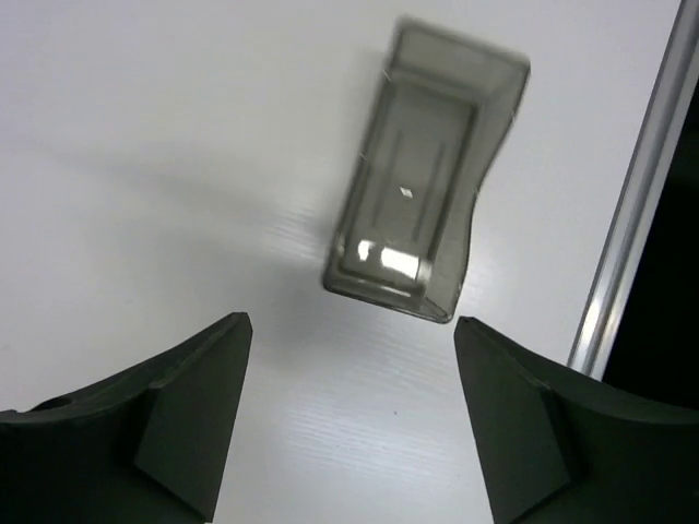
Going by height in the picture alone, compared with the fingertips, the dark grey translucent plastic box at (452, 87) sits higher.
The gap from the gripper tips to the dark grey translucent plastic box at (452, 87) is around 0.22 metres.
